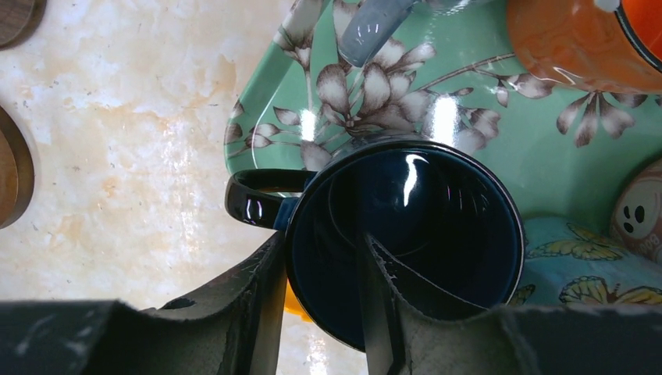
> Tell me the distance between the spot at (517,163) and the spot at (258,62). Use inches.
approximately 6.2 inches
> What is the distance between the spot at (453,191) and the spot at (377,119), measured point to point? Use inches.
approximately 2.5 inches
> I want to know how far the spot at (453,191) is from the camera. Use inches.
approximately 6.4 inches
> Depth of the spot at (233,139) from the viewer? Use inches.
approximately 7.7 inches
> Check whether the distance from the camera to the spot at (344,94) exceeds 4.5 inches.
yes
